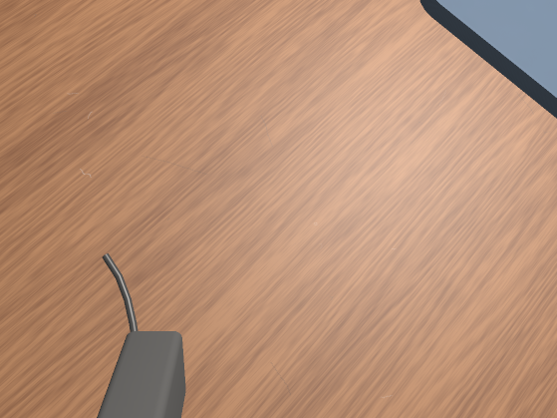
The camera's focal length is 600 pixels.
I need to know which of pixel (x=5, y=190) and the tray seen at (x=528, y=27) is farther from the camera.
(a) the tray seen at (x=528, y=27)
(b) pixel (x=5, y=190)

a

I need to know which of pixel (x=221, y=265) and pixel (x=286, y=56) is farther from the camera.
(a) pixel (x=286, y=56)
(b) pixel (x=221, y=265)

a

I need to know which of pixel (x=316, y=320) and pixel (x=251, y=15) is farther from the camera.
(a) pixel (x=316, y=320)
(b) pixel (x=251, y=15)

b

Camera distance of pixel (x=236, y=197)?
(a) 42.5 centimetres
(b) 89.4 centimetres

a

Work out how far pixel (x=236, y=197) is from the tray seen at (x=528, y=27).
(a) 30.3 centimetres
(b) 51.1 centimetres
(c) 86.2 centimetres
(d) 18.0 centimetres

a

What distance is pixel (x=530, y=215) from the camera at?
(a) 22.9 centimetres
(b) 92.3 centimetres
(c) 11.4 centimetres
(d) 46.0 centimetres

d

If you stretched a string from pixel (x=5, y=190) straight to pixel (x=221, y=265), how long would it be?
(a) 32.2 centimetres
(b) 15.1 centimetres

b

